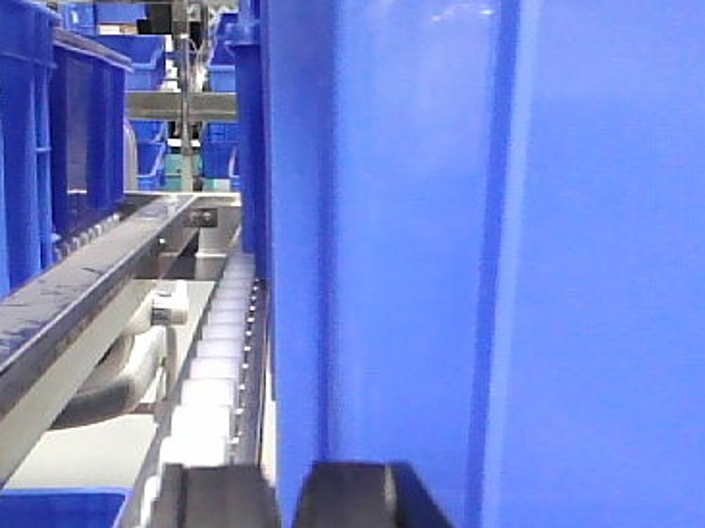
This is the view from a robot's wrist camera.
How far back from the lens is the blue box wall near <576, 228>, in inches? 7.1 inches
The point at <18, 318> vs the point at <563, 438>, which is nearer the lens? the point at <563, 438>
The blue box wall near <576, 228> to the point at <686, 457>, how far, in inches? 2.0 inches
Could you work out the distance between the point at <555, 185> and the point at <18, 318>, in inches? 10.8 inches
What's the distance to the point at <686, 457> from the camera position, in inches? 7.6 inches
